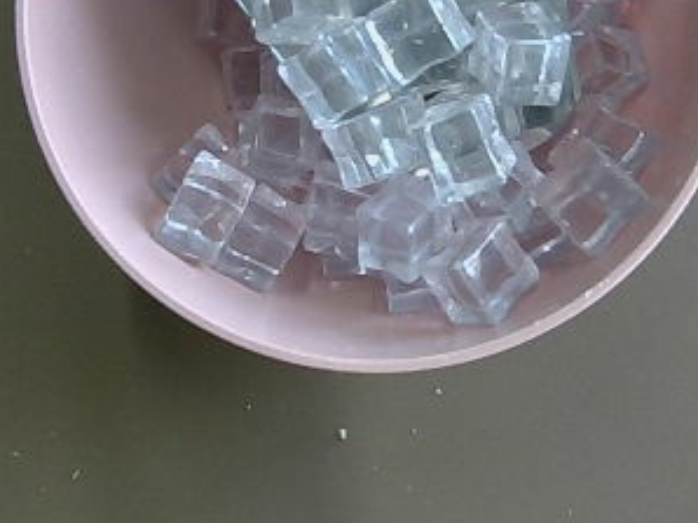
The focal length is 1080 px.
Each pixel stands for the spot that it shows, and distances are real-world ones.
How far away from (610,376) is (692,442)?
0.119 feet

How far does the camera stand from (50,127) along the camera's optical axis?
30.2 centimetres

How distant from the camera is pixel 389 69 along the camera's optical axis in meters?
0.30

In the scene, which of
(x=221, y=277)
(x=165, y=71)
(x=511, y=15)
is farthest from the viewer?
(x=165, y=71)

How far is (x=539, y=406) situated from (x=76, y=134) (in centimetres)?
18.7

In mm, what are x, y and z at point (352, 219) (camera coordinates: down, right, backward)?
(-13, 1, -330)

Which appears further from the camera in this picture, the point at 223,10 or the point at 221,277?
the point at 223,10

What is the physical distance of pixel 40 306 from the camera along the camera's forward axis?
1.326ft

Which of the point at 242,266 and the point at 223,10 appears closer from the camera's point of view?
the point at 242,266

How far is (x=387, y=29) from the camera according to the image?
0.30m

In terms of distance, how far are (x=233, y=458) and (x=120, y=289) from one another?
7.4 centimetres

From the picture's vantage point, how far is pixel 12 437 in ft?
1.33

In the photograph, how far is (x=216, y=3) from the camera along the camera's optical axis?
367 millimetres

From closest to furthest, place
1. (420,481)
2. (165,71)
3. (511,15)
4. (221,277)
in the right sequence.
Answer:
(511,15) < (221,277) < (165,71) < (420,481)

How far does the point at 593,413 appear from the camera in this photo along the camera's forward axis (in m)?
0.39

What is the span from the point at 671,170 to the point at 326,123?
0.322 ft

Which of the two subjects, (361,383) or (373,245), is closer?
(373,245)

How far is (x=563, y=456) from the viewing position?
0.39 m

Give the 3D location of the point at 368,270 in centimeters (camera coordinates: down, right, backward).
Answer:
(0.3, 0.7, -35.3)

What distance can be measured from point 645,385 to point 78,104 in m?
0.22

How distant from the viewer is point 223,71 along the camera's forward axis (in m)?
0.38

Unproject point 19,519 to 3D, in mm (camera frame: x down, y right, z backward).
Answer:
(94, -121, -406)

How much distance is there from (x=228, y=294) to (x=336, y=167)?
1.97 inches
